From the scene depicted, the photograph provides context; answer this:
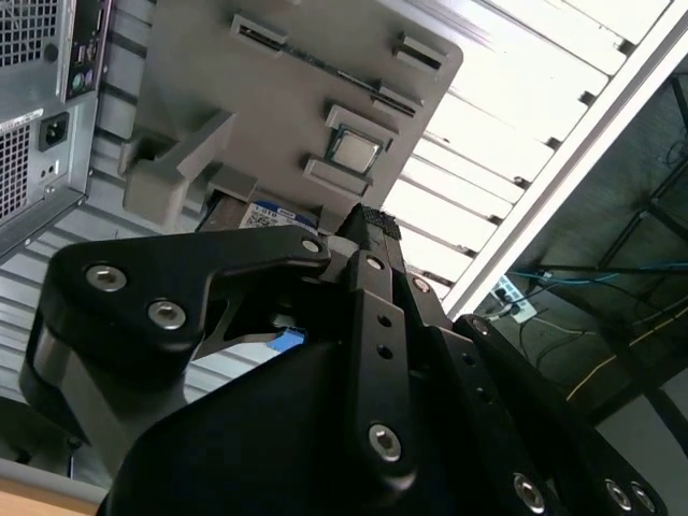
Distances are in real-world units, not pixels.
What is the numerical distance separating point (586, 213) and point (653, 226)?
0.657ft

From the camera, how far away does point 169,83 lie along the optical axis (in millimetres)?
331

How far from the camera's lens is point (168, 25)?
12.16 inches

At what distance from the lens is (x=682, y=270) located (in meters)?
1.258

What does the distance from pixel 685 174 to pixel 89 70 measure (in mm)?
1418

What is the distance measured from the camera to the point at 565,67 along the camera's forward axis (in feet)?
1.040

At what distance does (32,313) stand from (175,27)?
361mm

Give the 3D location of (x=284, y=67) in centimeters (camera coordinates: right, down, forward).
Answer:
(-4.3, -14.2, 31.9)

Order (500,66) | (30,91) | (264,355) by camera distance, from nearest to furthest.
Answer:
(30,91) < (500,66) < (264,355)

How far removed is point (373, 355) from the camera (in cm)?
8.1

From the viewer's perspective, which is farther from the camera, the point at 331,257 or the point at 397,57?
the point at 397,57

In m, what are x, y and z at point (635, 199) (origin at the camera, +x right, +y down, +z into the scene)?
(0.854, -0.165, 1.226)

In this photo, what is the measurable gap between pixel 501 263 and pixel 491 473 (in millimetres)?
370

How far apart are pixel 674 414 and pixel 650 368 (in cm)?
18.2

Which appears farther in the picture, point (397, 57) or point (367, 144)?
point (367, 144)

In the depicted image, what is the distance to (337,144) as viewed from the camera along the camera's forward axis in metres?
0.341

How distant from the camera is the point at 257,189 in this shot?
369mm

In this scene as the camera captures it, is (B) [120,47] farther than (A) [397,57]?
Yes

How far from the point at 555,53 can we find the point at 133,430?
359mm

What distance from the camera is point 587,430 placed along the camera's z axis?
9.1 centimetres

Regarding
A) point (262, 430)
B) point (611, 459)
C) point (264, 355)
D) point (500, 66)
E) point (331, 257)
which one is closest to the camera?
point (262, 430)

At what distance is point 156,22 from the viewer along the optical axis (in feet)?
1.011

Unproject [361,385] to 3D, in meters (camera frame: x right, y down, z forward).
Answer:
(0.003, 0.022, 0.072)
